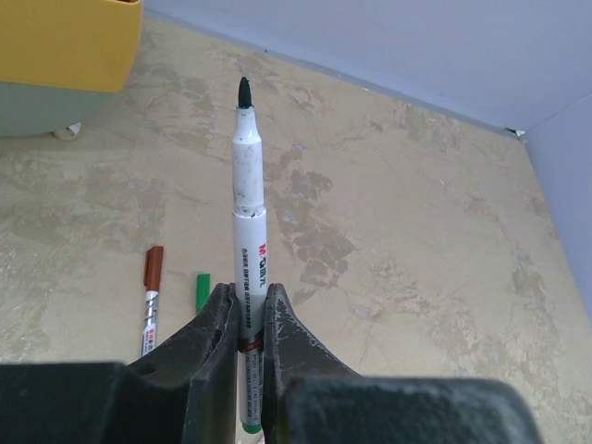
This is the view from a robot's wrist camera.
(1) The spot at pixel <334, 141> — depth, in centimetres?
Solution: 53.7 cm
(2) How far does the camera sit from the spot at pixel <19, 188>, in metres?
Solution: 0.319 m
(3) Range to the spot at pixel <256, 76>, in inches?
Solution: 20.1 in
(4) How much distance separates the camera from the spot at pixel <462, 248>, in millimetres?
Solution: 590 mm
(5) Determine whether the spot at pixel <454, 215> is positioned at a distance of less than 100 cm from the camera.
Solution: yes
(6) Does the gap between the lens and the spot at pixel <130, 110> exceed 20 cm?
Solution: yes
